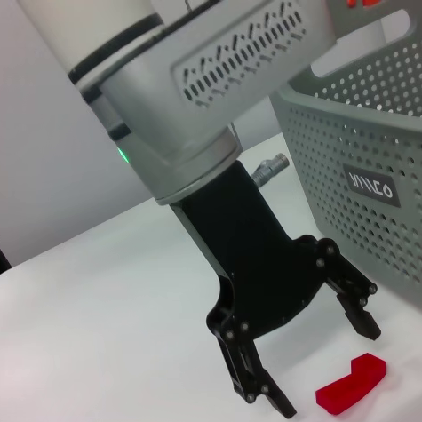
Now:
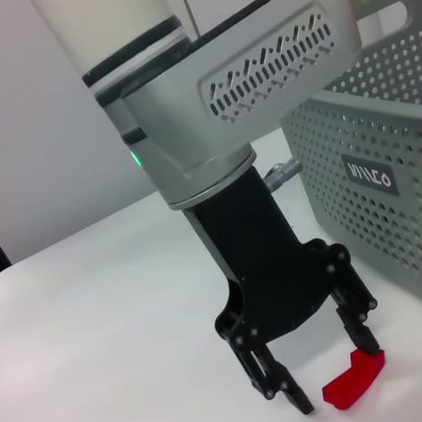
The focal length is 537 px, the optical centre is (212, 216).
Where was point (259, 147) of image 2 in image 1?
[261, 152]
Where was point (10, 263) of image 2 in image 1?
[10, 265]
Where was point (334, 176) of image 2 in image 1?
[335, 185]
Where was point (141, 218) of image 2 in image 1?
[141, 222]
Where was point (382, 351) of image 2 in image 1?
[383, 362]
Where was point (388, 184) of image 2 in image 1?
[390, 195]
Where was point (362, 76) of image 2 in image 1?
[364, 84]
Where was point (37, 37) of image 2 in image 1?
[40, 40]
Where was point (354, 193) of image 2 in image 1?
[356, 203]
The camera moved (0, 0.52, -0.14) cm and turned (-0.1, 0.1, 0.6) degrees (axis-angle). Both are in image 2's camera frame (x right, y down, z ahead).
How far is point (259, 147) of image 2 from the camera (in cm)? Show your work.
In image 1: (261, 152)
Lens distortion: small
Corrected for the turn = (261, 152) rotated by (0.1, -0.1, -0.6) degrees = (259, 151)
Shift in y = 151 - 147 = 4 px, too small to triangulate
Depth ≈ 76.6 cm
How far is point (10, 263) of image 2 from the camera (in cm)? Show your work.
In image 1: (10, 265)
Lens distortion: small
Corrected for the turn = (10, 265) rotated by (0.1, -0.1, -0.6) degrees = (9, 266)
Shift in y = 266 - 263 = 3 px, too small to triangulate
Depth ≈ 81.5 cm
